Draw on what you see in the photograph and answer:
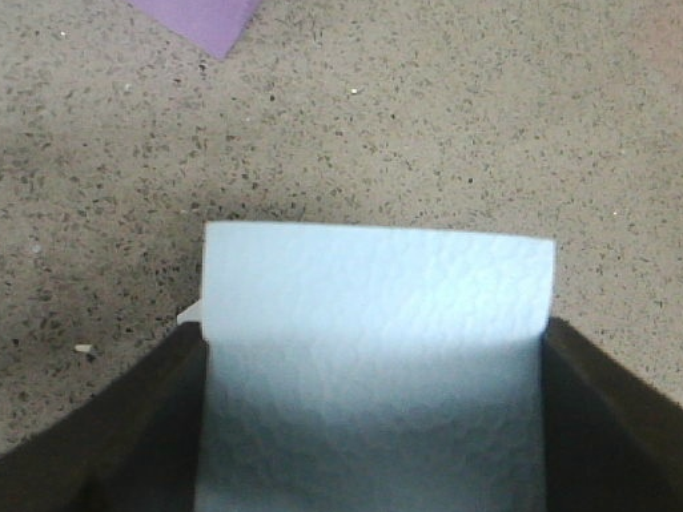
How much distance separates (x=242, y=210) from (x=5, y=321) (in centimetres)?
8.6

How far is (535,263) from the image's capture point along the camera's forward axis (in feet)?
0.35

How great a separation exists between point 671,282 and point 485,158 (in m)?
0.12

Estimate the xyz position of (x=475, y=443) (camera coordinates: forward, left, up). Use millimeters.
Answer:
(108, -22, -30)

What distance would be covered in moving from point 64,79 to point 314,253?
171mm

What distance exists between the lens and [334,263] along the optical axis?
0.354 feet

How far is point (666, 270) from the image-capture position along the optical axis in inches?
12.94

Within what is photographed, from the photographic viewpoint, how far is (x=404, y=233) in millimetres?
108

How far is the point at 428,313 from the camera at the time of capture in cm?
10.8

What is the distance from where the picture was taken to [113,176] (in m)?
0.23

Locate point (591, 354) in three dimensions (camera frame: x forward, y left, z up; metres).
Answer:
(0.099, -0.038, -0.015)

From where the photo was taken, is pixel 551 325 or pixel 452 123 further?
pixel 452 123

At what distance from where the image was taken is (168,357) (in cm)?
10.1

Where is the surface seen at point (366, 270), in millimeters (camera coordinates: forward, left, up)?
(108, -4, -2)

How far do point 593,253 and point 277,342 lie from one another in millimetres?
244

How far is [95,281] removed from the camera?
0.23 metres

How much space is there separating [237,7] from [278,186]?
69 mm

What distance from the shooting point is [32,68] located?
9.15 inches

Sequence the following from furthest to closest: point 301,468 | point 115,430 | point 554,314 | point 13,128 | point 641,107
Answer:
point 641,107 → point 554,314 → point 13,128 → point 301,468 → point 115,430

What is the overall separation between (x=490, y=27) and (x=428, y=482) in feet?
0.88

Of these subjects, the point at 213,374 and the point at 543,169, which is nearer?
the point at 213,374

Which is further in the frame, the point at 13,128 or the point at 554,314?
the point at 554,314

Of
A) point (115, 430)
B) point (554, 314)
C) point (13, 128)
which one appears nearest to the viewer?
point (115, 430)
